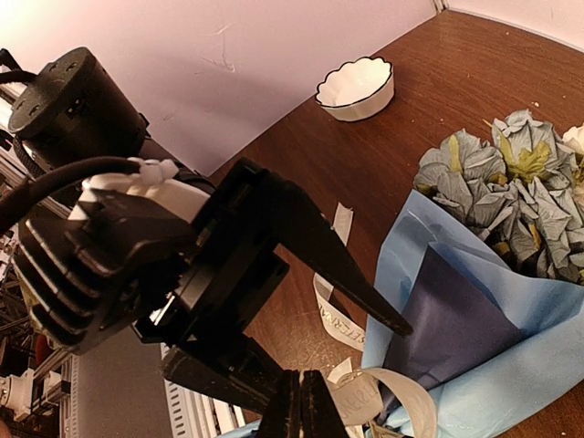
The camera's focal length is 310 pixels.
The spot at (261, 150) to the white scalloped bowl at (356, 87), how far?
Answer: 21 cm.
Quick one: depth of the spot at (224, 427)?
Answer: 30 cm.
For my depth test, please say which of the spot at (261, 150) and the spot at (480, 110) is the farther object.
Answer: The spot at (261, 150).
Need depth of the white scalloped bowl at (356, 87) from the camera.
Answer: 52 cm.
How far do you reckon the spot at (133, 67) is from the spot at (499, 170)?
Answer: 62 cm.
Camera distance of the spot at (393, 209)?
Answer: 36 cm.
